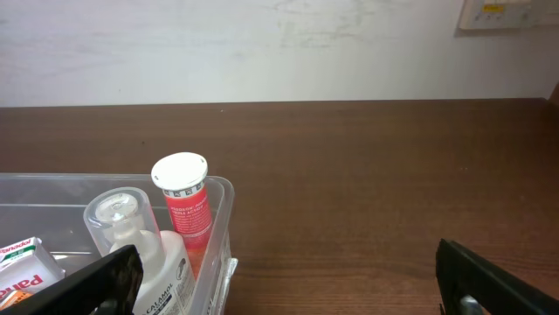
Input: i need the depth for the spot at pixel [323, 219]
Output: 33.0 centimeters
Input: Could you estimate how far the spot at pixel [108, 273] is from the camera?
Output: 7.4 centimeters
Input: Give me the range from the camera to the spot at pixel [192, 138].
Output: 49.3 centimeters
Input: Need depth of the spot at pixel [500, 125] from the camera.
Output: 50.3 centimeters
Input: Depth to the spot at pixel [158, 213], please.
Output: 25.3 centimeters
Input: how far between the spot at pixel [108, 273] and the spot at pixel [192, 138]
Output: 43.6 centimeters
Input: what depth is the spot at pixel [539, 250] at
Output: 28.6 centimeters
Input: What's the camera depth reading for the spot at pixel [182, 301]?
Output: 18.6 centimeters
